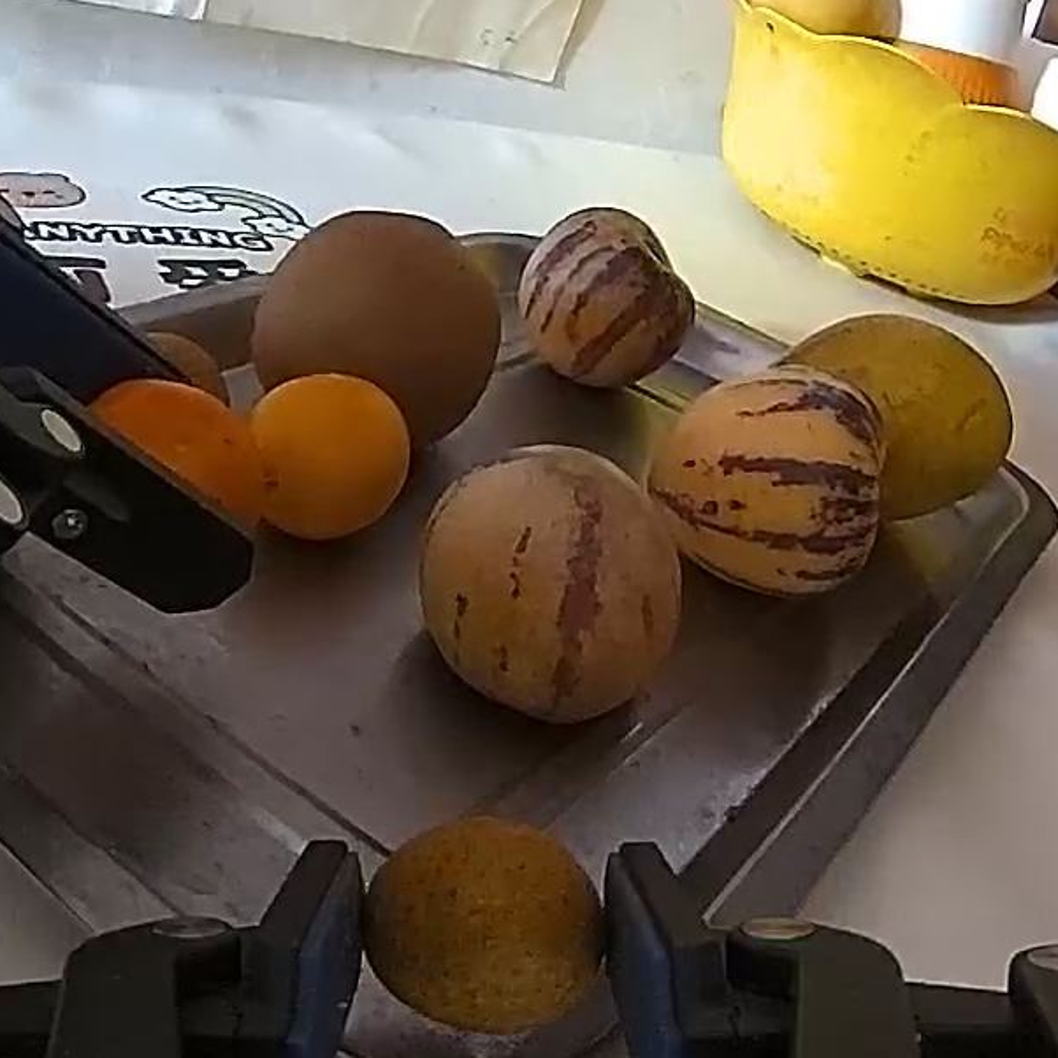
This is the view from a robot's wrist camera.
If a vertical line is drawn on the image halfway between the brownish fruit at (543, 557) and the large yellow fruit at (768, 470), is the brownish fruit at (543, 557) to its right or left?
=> Left.
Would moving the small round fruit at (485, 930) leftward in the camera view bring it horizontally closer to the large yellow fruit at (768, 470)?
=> No.
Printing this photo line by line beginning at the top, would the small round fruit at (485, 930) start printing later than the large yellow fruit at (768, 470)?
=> Yes.
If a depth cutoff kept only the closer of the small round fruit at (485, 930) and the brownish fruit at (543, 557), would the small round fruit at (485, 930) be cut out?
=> No.
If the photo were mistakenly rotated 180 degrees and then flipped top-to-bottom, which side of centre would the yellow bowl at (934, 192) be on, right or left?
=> Left.
